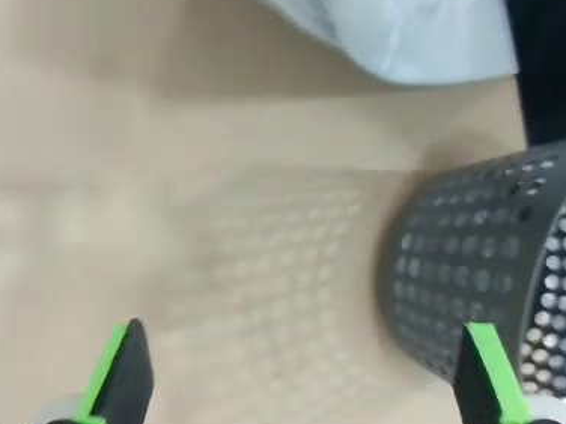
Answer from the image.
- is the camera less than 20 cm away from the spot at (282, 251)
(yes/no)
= no
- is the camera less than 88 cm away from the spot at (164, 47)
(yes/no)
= yes
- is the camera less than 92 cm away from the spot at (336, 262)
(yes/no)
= yes
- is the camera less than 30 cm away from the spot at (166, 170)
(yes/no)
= no
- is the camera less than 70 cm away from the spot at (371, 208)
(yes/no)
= yes
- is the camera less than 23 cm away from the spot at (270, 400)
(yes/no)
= no
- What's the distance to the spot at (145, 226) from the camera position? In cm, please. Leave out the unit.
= 40.0
